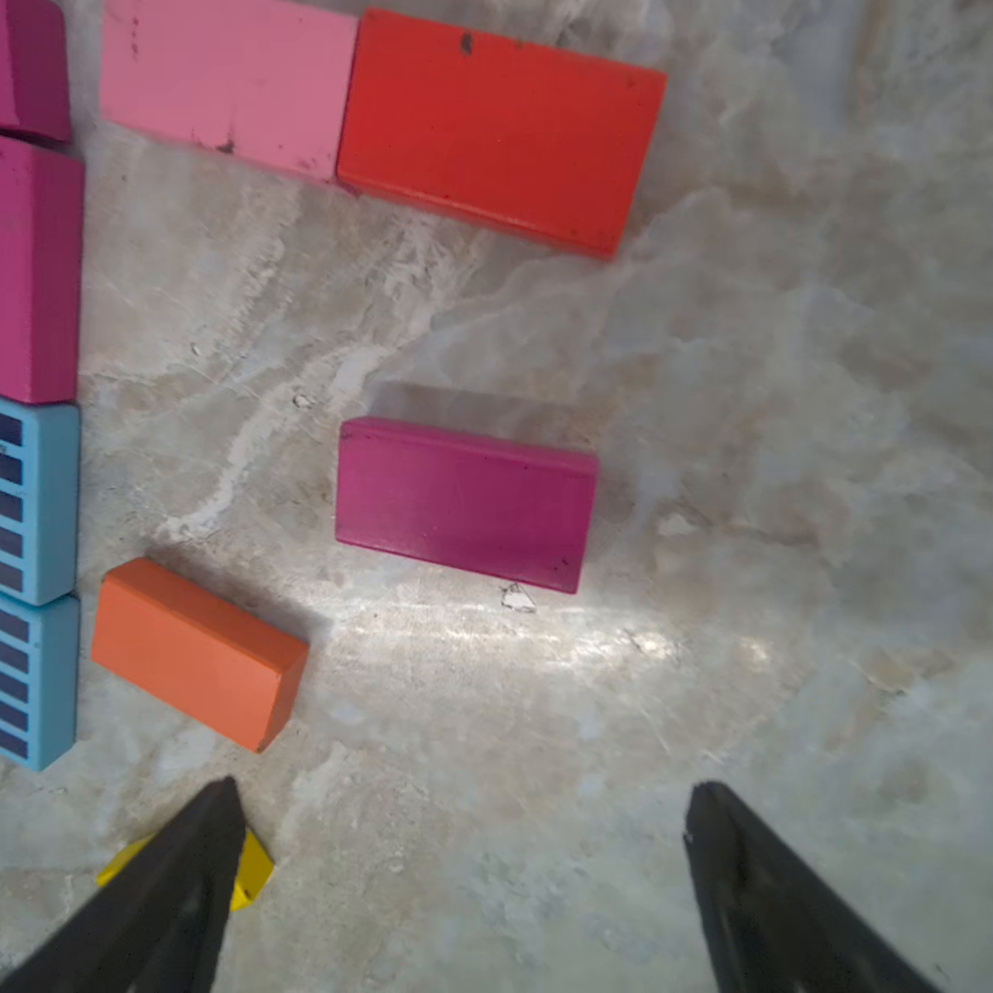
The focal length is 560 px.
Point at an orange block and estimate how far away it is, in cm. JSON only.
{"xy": [180, 643], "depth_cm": 15.9}
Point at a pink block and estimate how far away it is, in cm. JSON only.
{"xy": [467, 501], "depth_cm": 12.9}
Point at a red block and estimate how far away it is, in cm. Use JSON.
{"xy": [501, 132], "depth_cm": 11.1}
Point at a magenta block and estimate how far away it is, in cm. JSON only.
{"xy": [15, 188], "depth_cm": 14.0}
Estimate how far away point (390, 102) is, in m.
0.12
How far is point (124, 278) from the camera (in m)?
0.15
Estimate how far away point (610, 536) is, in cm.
13.9
